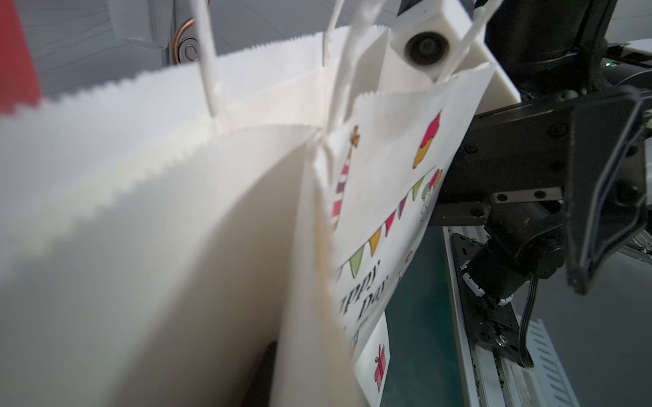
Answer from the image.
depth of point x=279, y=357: 2.7 inches.
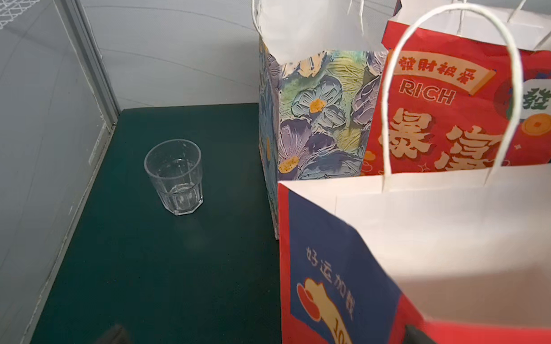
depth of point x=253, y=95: 28.0 inches.
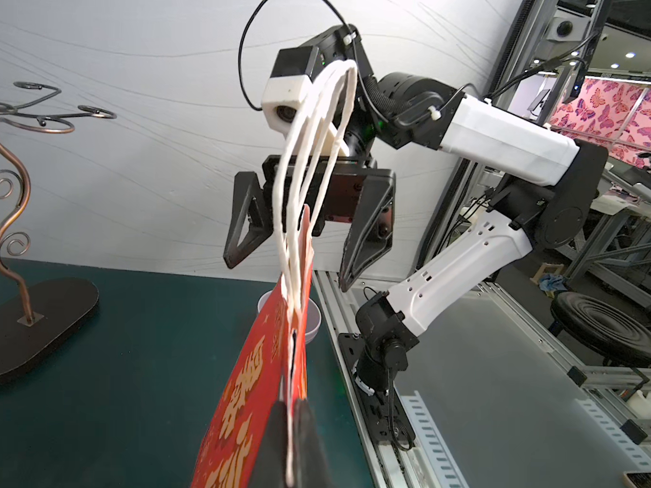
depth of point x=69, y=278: 21.1 inches.
